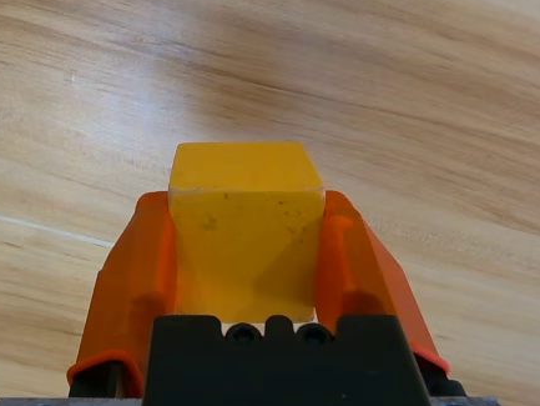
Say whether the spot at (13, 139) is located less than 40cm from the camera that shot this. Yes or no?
yes
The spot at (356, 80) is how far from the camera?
~21.6cm
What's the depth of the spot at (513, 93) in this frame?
~22.7cm
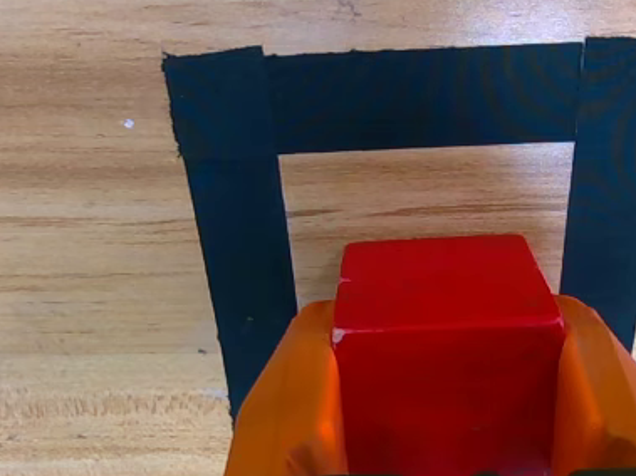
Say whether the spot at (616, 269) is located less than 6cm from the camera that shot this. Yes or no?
no
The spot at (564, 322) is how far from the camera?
~11.6cm
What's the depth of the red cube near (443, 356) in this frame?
~11.3cm
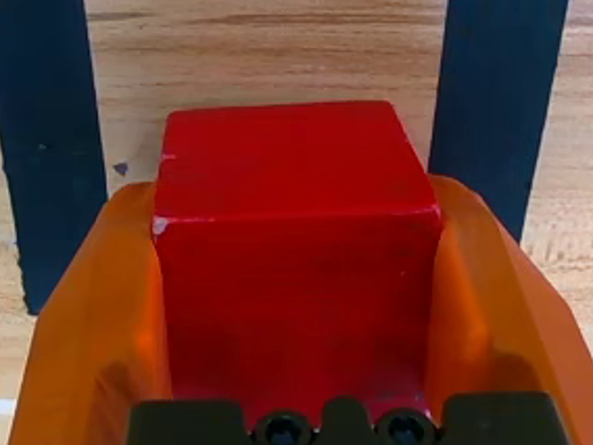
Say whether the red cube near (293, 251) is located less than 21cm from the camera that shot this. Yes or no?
yes
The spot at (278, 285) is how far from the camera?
~12.0cm
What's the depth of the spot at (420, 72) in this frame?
~14.6cm
